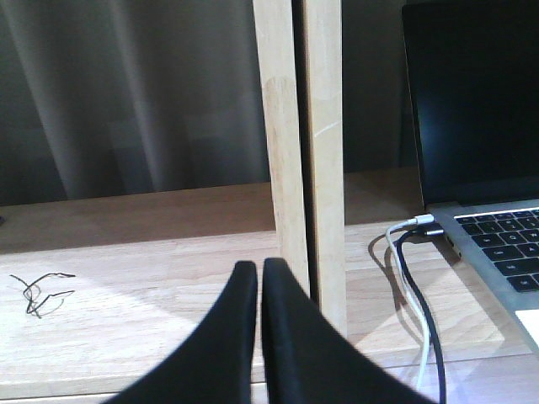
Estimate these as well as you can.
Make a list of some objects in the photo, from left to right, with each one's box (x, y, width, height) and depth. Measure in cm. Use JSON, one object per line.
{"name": "black cable", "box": [10, 273, 66, 46], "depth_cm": 38.3}
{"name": "silver laptop", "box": [403, 0, 136, 353], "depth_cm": 44.4}

